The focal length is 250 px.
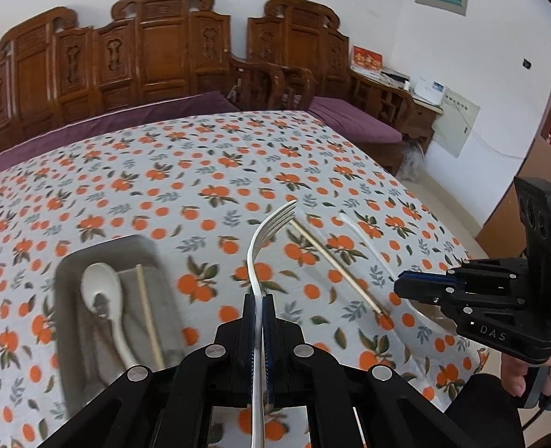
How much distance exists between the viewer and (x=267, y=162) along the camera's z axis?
1.593ft

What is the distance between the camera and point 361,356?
0.235 metres

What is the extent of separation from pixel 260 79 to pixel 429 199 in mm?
1388

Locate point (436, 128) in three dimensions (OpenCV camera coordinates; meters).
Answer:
(1.195, -0.719, 1.478)

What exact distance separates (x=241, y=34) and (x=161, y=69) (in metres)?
0.485

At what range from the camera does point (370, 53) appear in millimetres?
1389

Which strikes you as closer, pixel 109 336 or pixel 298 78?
pixel 109 336

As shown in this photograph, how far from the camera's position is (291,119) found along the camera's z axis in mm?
700

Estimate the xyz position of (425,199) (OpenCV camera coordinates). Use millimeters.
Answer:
(1051, -186, 1527)

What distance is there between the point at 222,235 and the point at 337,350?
20.5 centimetres

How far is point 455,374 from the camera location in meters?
0.219

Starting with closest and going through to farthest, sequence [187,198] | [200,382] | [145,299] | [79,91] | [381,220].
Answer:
[200,382], [145,299], [187,198], [381,220], [79,91]

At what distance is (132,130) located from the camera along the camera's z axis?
53.6 cm

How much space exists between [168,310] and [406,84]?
198.6cm

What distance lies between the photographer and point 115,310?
0.690 ft

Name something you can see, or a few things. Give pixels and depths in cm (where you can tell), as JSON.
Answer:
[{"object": "fork", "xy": [258, 235]}, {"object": "tray", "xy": [68, 288], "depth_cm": 19.8}]

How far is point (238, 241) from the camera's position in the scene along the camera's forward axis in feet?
1.073

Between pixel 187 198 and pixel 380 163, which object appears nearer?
pixel 187 198
